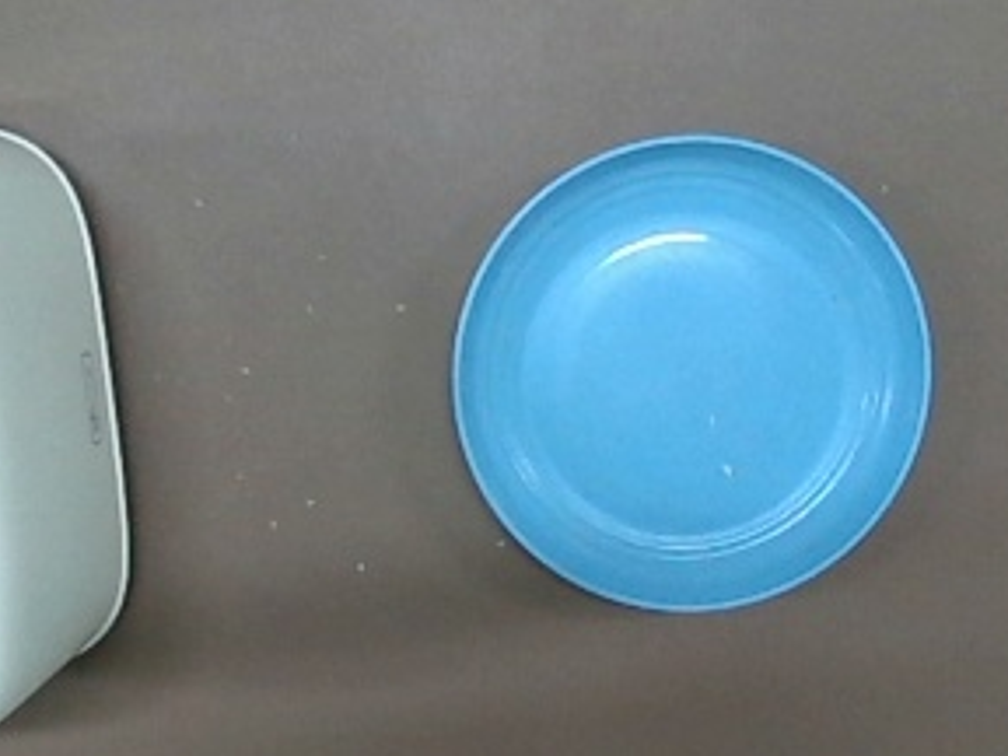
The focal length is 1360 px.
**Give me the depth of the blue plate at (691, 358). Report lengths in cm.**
57.9 cm

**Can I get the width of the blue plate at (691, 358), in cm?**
19.7 cm

